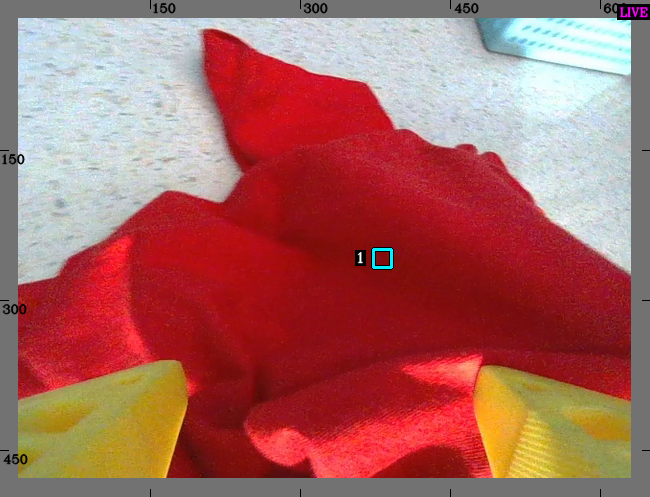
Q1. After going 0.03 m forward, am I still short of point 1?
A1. Yes

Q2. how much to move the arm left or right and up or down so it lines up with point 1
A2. 0.019 m to the right and 0.006 m up

